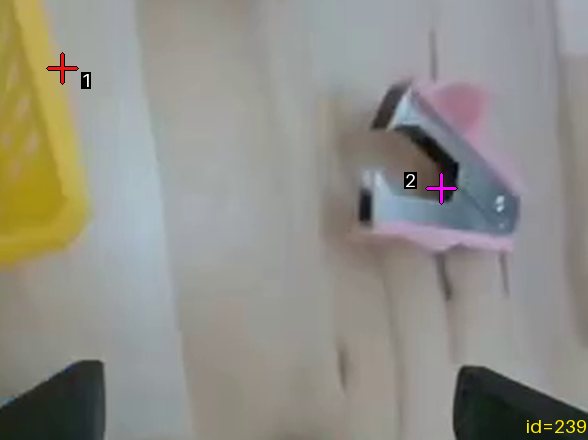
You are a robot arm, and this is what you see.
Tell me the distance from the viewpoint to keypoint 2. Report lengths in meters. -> approx. 0.196m
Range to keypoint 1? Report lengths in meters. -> approx. 0.169m
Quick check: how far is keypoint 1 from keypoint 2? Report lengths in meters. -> approx. 0.106m
